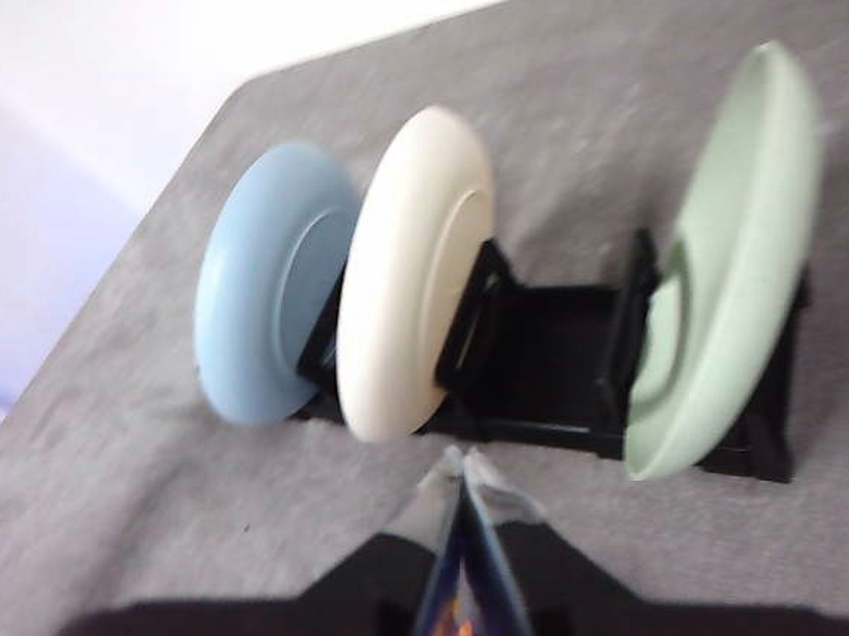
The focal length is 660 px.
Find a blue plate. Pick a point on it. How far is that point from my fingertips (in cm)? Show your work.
Where the fingertips would meet: pixel (463, 471), depth ≈ 13.4 cm
Blue plate: pixel (280, 241), depth ≈ 40.5 cm
Ahead = object depth − fingertip depth = 40.5 − 13.4 = 27.1 cm
Right of the fingertips ≈ -11.1 cm
Down from the fingertips ≈ -8.7 cm
Total distance = √(ahead² + right² + down²) = √(27.1² + (-11.1)² + (-8.7)²) = 30.6 cm
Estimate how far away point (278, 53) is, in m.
0.958
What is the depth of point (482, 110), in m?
0.648
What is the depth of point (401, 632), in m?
0.069
